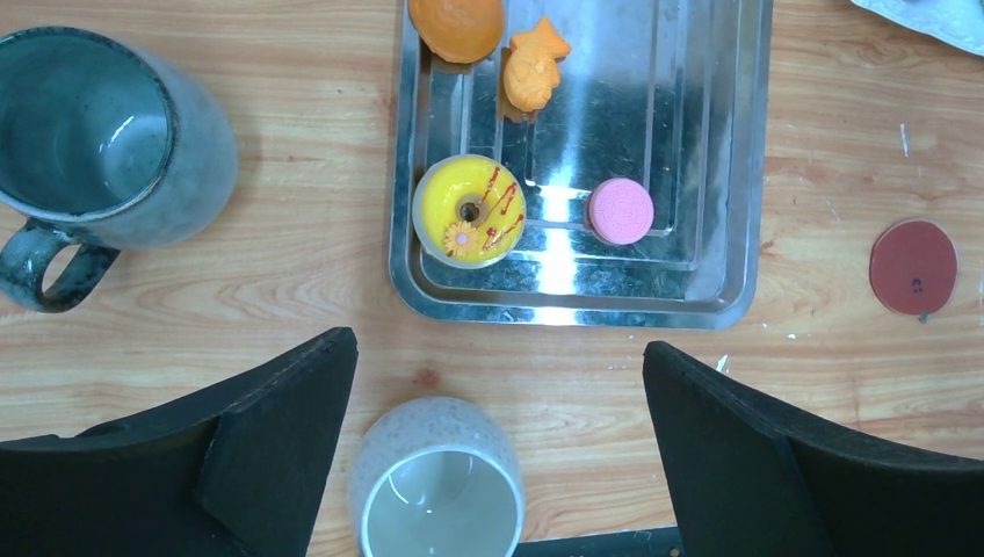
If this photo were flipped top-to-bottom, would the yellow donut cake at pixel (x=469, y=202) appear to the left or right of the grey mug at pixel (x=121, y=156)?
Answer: right
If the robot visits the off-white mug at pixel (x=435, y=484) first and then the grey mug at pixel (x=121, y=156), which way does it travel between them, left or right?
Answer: left
